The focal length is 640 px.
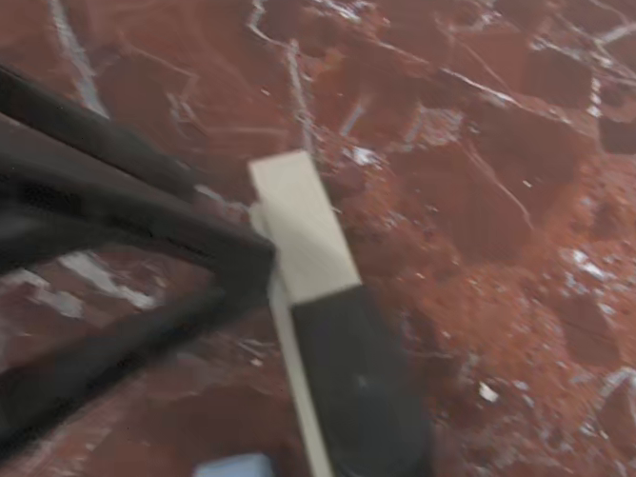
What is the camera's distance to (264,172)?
0.842 feet

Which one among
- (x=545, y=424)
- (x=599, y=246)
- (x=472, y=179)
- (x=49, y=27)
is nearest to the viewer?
(x=545, y=424)

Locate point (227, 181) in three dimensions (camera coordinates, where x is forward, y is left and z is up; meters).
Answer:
(0.303, 0.038, 0.024)

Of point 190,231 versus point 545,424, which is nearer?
point 190,231

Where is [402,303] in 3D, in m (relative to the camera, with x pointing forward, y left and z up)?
(0.255, -0.035, -0.024)

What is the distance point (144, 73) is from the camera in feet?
1.16

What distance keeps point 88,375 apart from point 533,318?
16.8 cm

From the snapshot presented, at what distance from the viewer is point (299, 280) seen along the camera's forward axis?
20.8 cm

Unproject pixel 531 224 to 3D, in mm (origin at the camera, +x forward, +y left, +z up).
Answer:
(271, -95, 6)

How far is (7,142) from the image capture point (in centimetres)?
11.5

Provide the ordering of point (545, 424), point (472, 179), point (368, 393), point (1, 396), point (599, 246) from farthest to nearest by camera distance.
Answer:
point (472, 179) > point (599, 246) > point (545, 424) > point (368, 393) > point (1, 396)

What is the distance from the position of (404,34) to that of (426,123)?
0.224 feet

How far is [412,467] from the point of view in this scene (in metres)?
0.16

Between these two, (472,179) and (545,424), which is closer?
(545,424)

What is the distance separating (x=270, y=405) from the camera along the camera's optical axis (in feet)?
0.78

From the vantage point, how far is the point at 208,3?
387 mm

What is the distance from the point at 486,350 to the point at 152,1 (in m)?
0.28

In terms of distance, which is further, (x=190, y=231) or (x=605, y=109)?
(x=605, y=109)

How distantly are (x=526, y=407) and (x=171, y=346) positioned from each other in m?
0.14

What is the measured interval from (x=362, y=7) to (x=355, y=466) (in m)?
0.28

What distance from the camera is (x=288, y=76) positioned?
34.3 cm

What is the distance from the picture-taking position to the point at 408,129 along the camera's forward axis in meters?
0.31

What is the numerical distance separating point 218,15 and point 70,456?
238 mm
